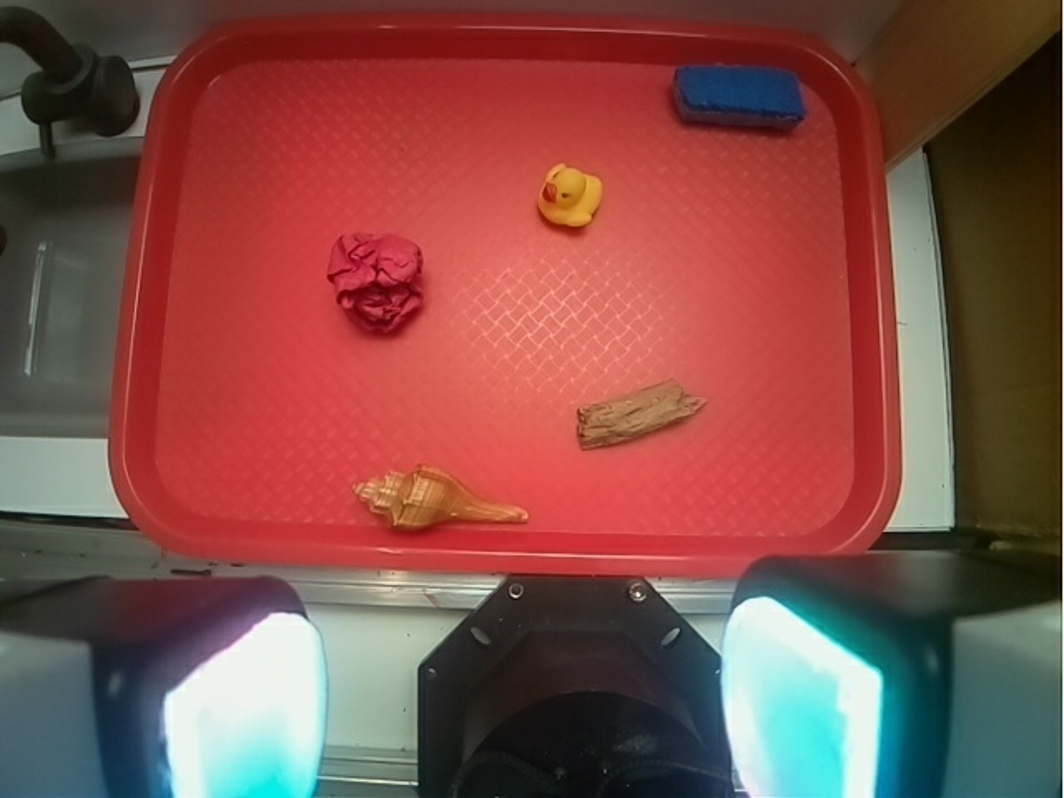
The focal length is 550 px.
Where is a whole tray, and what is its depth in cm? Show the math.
Position in the image: (167, 499)
Opposite edges: (125, 283), (891, 307)
Size in the image = √((891 - 125)² + (307 - 283)²) = 766 px
Physical size ≈ 42.5 cm
Depth = focal length · physical size / size in the image = 550 · 42.5 / 766 = 30.5 cm
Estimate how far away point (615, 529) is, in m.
0.29
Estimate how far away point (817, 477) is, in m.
0.30
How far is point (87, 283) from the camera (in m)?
0.32
